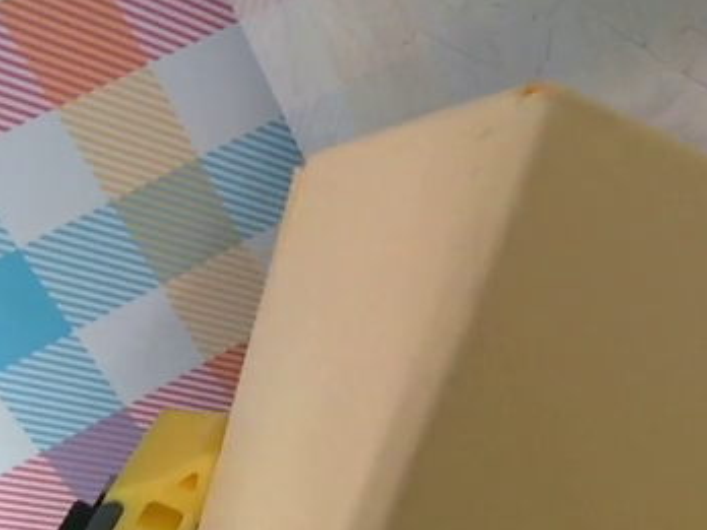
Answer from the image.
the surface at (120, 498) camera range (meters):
0.213
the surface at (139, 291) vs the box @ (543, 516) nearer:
box @ (543, 516)
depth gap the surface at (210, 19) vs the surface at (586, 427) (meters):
0.654
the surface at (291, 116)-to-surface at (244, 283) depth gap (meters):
0.121
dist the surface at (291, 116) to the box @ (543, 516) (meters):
0.607
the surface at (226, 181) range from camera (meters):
0.753
